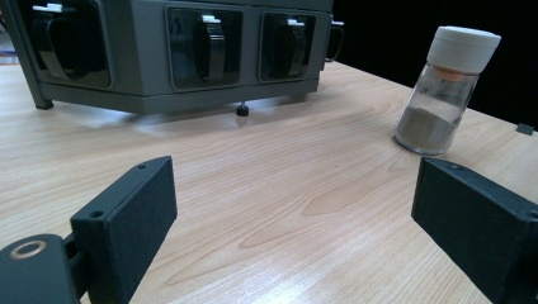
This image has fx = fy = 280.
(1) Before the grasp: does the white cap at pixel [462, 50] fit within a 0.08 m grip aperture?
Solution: yes
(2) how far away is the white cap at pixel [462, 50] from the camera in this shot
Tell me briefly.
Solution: The distance between the lens and the white cap at pixel [462, 50] is 292 mm.
